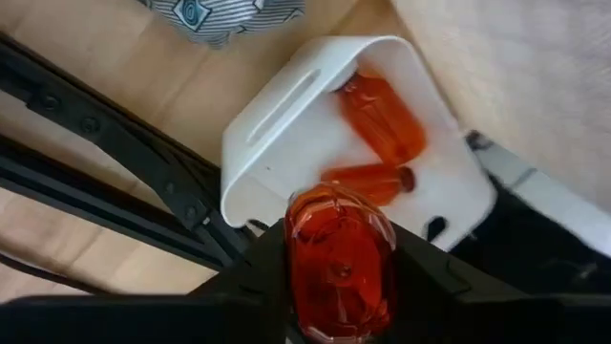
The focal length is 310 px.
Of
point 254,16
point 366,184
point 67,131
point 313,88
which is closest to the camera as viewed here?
point 254,16

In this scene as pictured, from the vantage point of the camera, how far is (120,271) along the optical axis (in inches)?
10.37

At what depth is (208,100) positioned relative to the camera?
222 mm

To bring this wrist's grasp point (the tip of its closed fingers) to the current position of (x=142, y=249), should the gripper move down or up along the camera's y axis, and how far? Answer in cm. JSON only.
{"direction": "down", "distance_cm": 4.4}

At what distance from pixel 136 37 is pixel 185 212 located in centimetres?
11.0

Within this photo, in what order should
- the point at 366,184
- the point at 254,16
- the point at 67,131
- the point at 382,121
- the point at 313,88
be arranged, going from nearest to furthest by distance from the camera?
1. the point at 254,16
2. the point at 313,88
3. the point at 67,131
4. the point at 382,121
5. the point at 366,184

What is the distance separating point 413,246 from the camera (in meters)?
0.081

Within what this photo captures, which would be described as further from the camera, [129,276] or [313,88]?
[129,276]

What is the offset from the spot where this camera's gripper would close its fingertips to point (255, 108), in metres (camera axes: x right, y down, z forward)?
(-0.046, -0.065, 0.102)

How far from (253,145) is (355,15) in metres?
0.132

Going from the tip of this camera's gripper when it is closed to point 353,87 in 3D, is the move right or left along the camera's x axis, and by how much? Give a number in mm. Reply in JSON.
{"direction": "right", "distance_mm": 24}

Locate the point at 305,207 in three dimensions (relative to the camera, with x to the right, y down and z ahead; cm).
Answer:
(-0.1, 0.9, 8.4)

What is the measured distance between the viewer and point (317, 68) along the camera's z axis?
17.8cm

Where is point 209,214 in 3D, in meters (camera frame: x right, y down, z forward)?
(-0.060, 0.024, 0.189)

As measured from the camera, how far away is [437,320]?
63 millimetres

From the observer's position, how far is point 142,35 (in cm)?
18.7

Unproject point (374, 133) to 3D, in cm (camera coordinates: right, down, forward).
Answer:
(5.4, -3.4, 25.3)

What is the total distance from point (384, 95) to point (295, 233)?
0.593 ft

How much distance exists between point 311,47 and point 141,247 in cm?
21.1

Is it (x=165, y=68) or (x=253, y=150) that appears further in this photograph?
(x=165, y=68)

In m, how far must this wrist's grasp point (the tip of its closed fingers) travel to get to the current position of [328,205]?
0.029

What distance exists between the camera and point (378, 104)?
0.774ft

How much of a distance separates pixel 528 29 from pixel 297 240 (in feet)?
0.497

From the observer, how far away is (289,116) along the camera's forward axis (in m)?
0.163

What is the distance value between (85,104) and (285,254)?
6.55 inches

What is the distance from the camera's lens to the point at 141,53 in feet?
0.628

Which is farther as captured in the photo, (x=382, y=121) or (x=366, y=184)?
(x=366, y=184)
